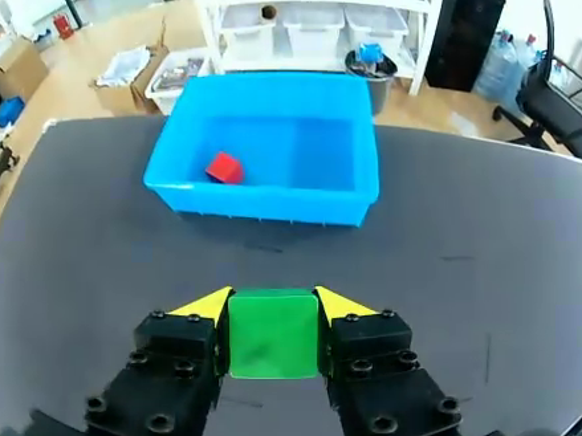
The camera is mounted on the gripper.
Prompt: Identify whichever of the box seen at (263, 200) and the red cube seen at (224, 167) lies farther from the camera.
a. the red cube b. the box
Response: a

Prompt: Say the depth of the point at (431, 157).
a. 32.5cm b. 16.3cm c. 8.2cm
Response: a

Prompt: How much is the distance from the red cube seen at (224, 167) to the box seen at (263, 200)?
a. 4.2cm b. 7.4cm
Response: b

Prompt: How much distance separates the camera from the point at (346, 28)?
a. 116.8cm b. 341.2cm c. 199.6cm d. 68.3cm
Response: a

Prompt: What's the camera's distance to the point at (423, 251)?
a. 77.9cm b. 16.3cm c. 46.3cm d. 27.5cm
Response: d

